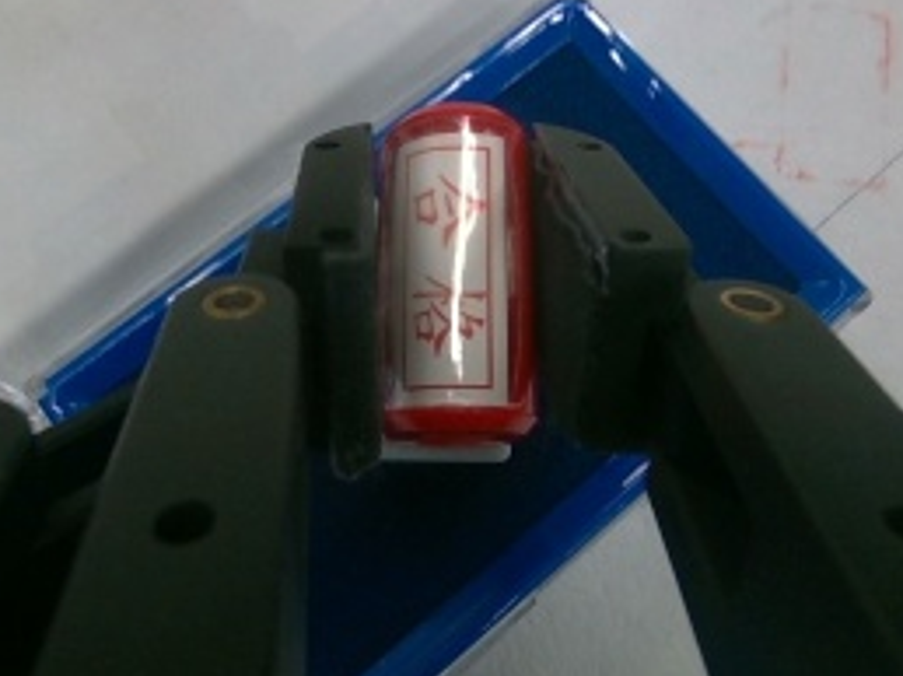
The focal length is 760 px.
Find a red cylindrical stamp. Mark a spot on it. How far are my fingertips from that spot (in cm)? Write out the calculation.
Where the fingertips would meet: at (432, 230), depth: about 10.8 cm
Red cylindrical stamp: at (453, 218), depth: about 10.4 cm
Ahead = object depth - fingertip depth = 10.4 - 10.8 = -0.4 cm
Right of the fingertips: about 0.3 cm
Down from the fingertips: about -0.1 cm
Distance = sqrt(ahead^2 + right^2 + down^2) = sqrt((-0.4)^2 + 0.3^2 + (-0.1)^2) = 0.5 cm
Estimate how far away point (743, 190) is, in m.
0.146
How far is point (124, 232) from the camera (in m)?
0.161
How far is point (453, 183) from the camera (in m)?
0.106
